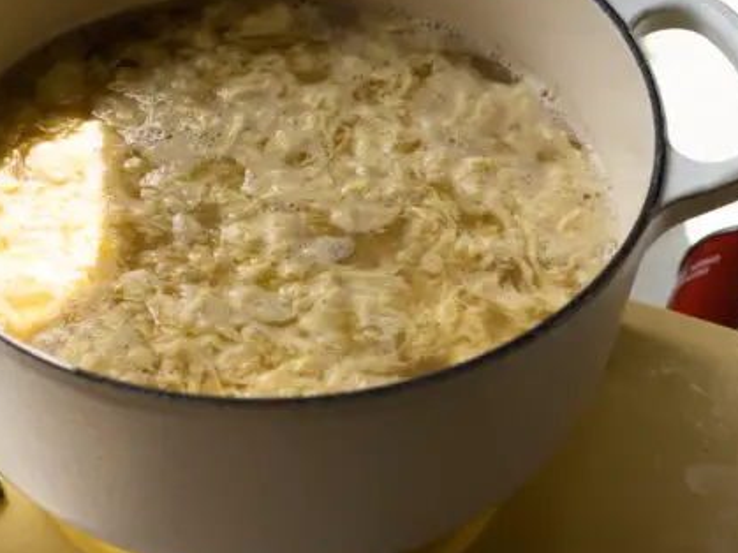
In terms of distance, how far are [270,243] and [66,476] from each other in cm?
13

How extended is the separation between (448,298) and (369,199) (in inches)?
2.4

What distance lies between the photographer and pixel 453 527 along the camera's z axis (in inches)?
21.6

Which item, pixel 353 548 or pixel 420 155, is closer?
pixel 353 548

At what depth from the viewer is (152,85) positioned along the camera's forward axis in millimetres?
682

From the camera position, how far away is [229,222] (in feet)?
1.99

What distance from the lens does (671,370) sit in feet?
2.43

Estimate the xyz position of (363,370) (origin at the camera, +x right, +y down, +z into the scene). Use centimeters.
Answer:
(0, 3, 56)

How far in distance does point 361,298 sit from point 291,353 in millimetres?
38

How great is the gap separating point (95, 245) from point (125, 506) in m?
0.13

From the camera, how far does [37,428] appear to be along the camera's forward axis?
1.63ft

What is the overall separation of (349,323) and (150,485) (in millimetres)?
111

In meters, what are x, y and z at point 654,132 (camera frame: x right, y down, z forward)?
(0.10, -0.05, 0.55)

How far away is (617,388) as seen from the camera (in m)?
0.73

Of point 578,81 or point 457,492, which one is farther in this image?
point 578,81

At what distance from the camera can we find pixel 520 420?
1.68ft

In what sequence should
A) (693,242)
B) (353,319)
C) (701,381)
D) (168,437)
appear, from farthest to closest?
(693,242) → (701,381) → (353,319) → (168,437)

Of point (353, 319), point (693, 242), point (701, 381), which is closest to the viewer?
point (353, 319)

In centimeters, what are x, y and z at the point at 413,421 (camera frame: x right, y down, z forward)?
(1, 4, 48)

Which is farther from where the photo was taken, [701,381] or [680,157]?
[701,381]

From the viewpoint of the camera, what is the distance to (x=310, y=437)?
1.54 feet

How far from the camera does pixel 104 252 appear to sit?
1.95 ft

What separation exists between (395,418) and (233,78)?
0.26 m
